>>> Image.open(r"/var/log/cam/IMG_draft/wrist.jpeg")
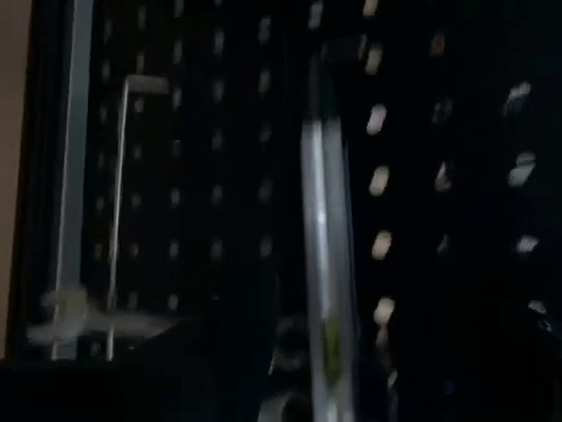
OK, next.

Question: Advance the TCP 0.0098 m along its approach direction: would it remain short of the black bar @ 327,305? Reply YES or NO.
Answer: YES.

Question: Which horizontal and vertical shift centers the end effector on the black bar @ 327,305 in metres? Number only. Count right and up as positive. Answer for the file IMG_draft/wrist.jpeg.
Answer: -0.006, -0.026

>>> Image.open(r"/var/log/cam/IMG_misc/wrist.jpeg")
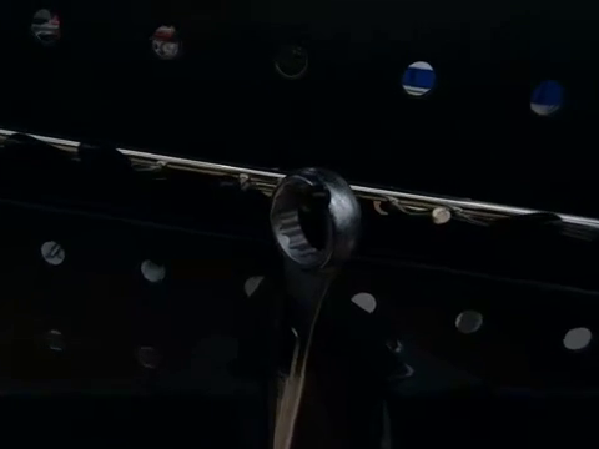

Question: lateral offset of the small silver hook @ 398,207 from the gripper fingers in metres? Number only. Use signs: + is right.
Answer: +0.033

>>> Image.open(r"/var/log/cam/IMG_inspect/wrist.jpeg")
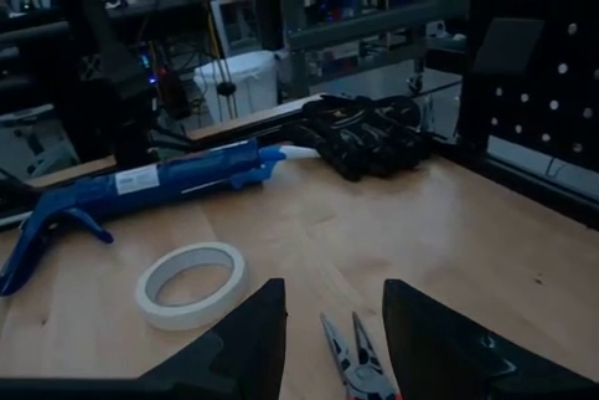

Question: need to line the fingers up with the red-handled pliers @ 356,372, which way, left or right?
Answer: right

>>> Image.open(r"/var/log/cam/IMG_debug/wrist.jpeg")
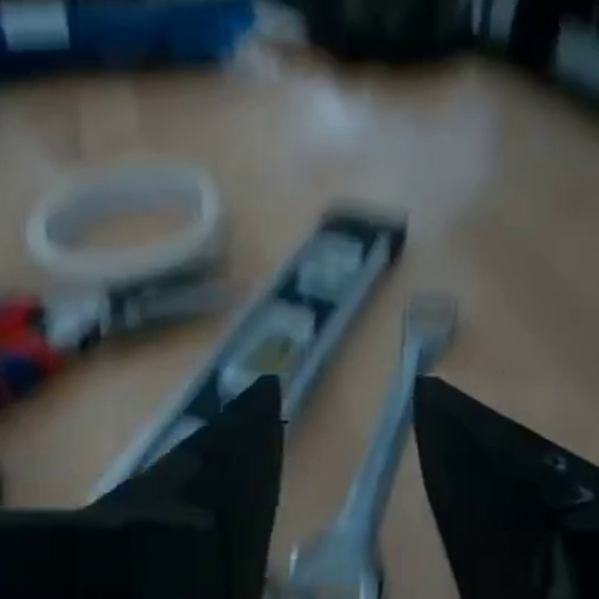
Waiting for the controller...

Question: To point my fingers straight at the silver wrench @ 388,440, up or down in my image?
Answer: down

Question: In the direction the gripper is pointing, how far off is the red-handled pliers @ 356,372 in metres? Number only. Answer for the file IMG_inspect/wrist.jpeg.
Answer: 0.110

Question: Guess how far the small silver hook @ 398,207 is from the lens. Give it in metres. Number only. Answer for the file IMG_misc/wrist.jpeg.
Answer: 0.121

